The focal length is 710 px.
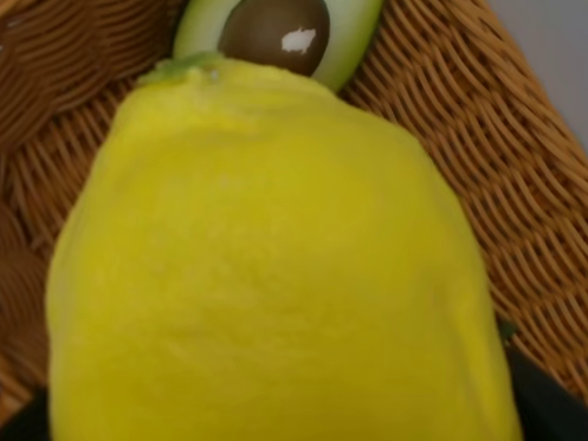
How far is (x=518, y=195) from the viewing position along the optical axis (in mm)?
280

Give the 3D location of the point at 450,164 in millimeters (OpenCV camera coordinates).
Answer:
(63, -23, 290)

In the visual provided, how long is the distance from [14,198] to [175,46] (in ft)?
0.249

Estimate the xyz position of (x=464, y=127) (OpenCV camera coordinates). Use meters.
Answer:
(0.067, -0.037, 0.281)

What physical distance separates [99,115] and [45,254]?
0.171ft

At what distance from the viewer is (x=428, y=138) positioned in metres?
0.292

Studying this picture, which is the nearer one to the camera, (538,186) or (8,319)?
(8,319)

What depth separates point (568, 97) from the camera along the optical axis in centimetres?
28.2

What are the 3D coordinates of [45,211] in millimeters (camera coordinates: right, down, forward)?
(-85, -3, 244)

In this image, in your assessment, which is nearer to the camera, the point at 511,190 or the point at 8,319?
the point at 8,319

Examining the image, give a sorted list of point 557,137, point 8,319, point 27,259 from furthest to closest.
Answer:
1. point 557,137
2. point 27,259
3. point 8,319

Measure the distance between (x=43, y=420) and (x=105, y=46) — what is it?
0.157 m

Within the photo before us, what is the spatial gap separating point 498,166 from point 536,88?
3.2 cm

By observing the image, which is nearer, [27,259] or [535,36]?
[27,259]

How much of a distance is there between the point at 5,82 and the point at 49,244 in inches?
2.28

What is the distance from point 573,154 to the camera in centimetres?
27.2

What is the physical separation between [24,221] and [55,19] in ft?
0.233

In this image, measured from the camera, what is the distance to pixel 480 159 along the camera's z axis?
0.281 metres

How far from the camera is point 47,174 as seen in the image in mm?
244

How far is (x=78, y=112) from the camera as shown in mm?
250

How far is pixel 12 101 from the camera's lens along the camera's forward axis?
226 mm

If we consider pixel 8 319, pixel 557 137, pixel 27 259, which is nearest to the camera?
pixel 8 319

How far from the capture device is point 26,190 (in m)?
0.243
